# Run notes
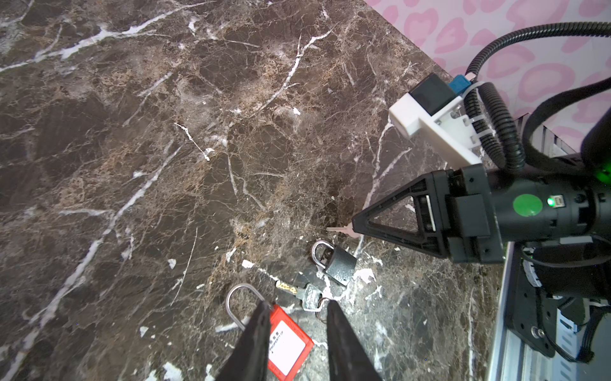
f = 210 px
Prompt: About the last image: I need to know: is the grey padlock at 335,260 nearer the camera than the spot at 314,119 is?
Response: yep

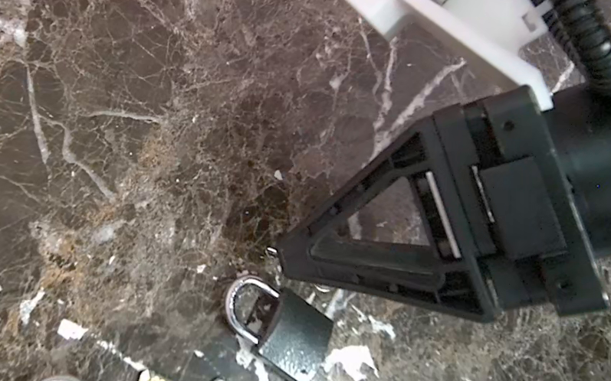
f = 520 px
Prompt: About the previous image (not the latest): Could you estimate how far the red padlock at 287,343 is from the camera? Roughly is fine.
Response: 7 inches

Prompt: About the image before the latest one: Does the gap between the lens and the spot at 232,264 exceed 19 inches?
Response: nope

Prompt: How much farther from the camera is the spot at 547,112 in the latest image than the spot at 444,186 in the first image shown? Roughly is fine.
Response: 1 inch

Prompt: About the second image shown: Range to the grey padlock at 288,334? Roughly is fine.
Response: 9 inches

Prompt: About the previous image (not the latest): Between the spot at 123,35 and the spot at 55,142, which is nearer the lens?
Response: the spot at 55,142

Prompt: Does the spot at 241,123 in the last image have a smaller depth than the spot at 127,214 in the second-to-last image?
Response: nope

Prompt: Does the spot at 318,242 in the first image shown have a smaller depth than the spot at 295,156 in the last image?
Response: yep

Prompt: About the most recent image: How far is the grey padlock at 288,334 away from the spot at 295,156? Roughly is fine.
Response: 3 inches

